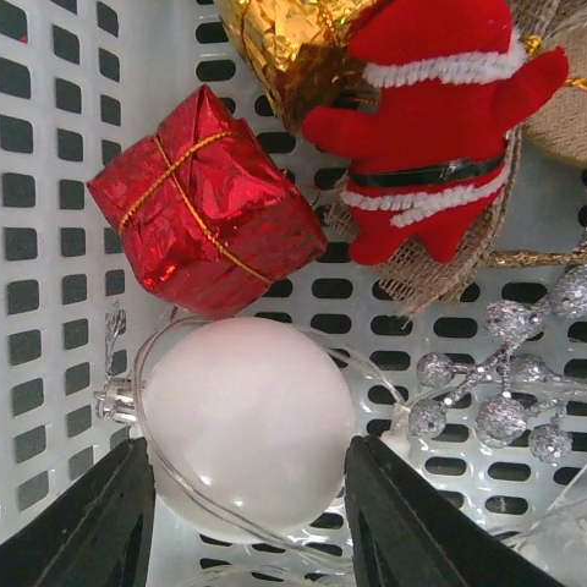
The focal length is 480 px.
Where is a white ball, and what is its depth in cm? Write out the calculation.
Pixel: (248, 409)
Edge pixels: (179, 342), (338, 491)
Size in the image = √((338 - 179)² + (491 - 342)²) = 218 px
Actual size ≈ 4.7 cm
Depth = focal length × actual size / size in the image = 480 × 4.7 / 218 = 10.3 cm
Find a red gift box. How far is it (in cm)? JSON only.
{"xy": [215, 180], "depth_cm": 9.7}
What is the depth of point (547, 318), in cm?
11.7
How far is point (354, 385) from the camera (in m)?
0.131
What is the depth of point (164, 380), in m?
0.106
